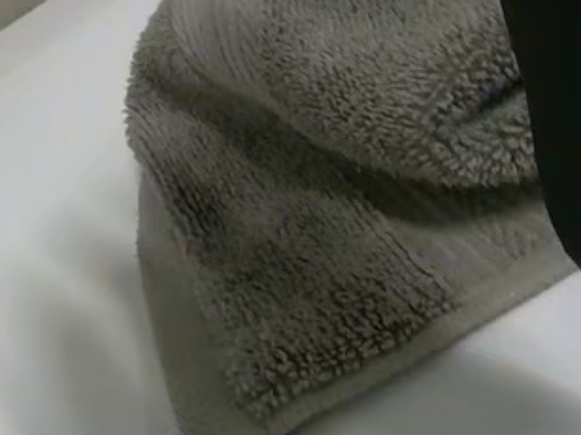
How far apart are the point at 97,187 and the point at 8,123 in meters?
0.144

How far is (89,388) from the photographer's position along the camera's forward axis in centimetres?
20.1

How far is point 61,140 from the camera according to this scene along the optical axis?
0.348m

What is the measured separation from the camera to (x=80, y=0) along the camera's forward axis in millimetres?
576

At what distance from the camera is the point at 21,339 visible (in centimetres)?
23.2

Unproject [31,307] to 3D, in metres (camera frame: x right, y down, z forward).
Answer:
(-0.086, 0.030, 0.244)

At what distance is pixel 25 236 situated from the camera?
286 mm

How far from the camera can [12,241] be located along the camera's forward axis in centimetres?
28.6

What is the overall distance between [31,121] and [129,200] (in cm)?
14.9

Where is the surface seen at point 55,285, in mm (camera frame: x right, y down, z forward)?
(-80, 23, 248)

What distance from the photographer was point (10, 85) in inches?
18.28

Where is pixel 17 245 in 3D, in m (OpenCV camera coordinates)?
(-0.106, 0.011, 0.281)

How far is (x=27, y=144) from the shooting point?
36.4 cm

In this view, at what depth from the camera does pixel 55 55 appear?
47.4 cm
